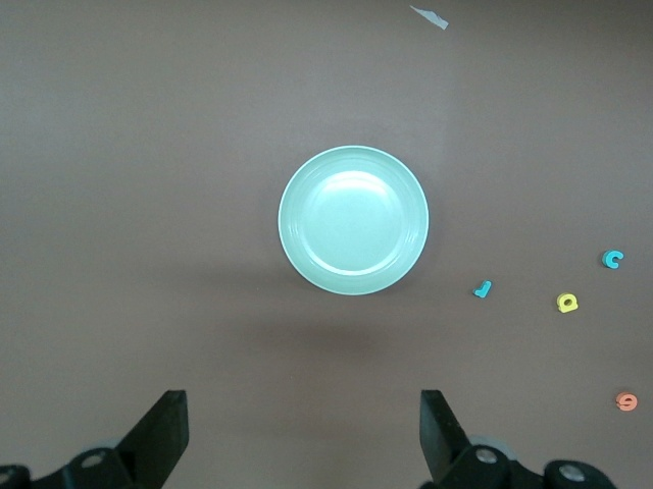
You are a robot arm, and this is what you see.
**Question:** How big is the sideways gap from the hand to the green plate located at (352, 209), and which way?
A: left: 4.1 cm B: right: 4.1 cm
**Answer:** B: right: 4.1 cm

**Question:** remaining gripper advance to the green plate?
A: 21.5 cm B: 38.1 cm C: 120.4 cm D: 67.8 cm
**Answer:** B: 38.1 cm

**Question:** Compute the up-down displacement of the green plate from the gripper's pointing axis in the end effector's frame.
A: up: 8.3 cm B: down: 8.3 cm
**Answer:** A: up: 8.3 cm

